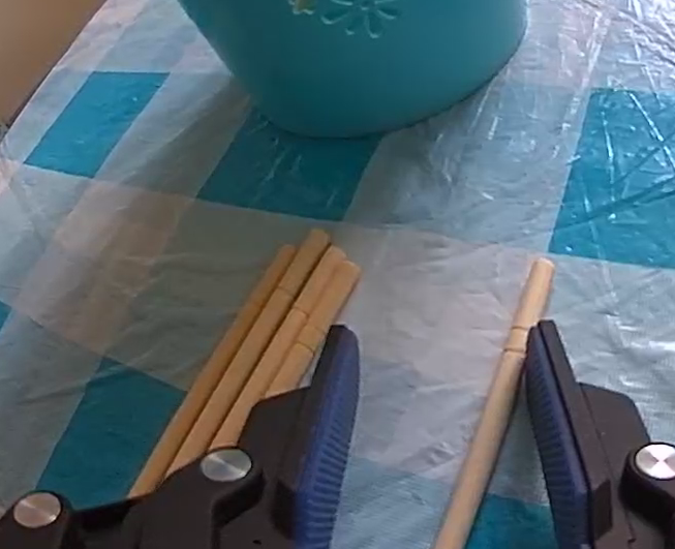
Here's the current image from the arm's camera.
How far is point 18,478 located from the single chopstick at 476,460? Straight line: 0.130 m.
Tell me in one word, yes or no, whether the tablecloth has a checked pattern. Yes
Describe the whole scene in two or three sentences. A black gripper with blue ridged pads reaches over a table covered with a teal and white checked cloth. Four light wooden sticks lie side by side on the left, and another one lies apart between the gripper's jaws. A teal container with a flower design stands behind them.
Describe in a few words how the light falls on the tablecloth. Shiny glare towards the upper right
